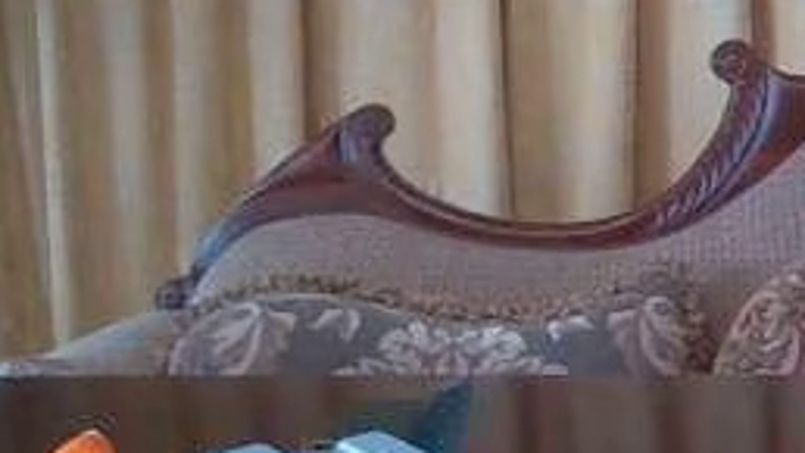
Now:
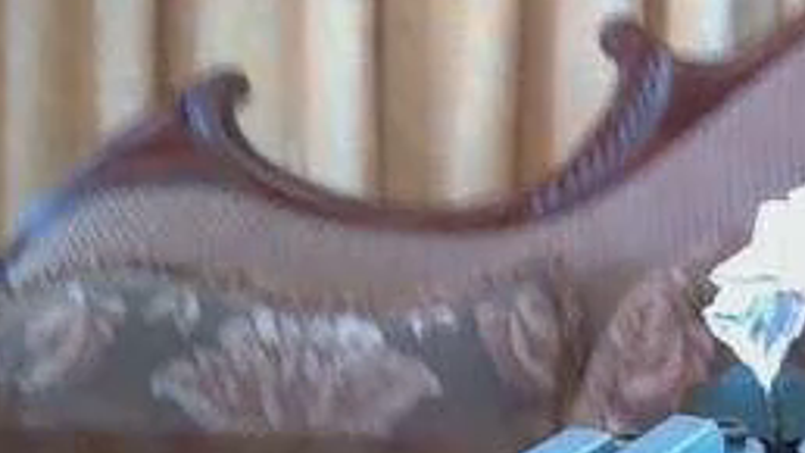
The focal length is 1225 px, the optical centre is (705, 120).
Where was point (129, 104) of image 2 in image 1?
[283, 142]
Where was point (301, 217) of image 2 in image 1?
[445, 237]
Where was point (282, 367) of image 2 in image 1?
[435, 369]
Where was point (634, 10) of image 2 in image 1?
[743, 33]
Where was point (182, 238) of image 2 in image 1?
[342, 260]
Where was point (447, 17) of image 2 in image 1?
[568, 49]
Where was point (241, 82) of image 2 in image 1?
[386, 115]
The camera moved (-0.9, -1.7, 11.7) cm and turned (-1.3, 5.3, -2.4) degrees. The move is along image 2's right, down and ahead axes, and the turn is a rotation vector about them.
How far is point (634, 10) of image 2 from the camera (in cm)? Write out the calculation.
Match in image 1: (743, 33)
Lens distortion: small
Without the rotation = (743, 33) rotated by (1.3, -5.3, 2.4) degrees = (634, 4)
Shift in y = 4 − 10 = -6 px, too small to triangulate
Depth ≈ 216.0 cm
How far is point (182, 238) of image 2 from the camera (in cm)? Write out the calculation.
Match in image 1: (342, 260)
Lens distortion: small
Without the rotation = (342, 260) rotated by (1.3, -5.3, 2.4) degrees = (211, 218)
Shift in x = 211 − 182 = 29 px
Pixels from centre = 211 − 705 = -494 px
Depth = (focal length × move right − pixels from centre × move ahead) ÷ shift = (1225 × (-0.9) − (-494) × 11.7) ÷ 29 = (-1102.5 − (-5779.8)) ÷ 29 = 4677.3 ÷ 29 = 161.3 cm
